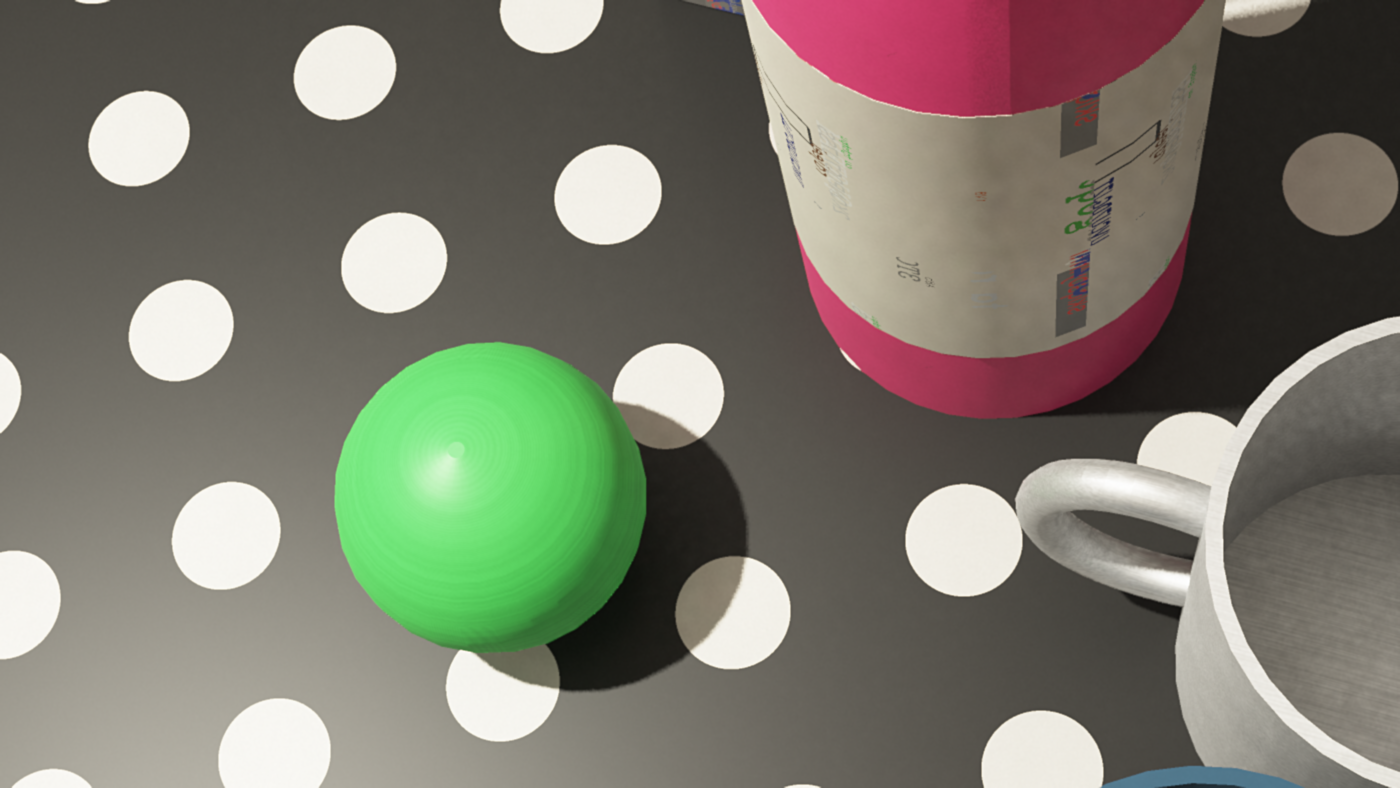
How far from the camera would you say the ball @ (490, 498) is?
Estimated at 48 cm.
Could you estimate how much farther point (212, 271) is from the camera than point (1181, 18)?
My estimate is 19 cm.
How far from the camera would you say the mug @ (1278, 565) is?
It's roughly 51 cm from the lens.
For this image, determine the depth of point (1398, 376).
About 46 cm.
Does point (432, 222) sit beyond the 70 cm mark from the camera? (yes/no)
no
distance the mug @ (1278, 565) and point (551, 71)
I'd say 21 cm.
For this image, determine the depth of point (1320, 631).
Point (1320, 631) sits about 51 cm away.
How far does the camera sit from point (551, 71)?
The depth is 58 cm.
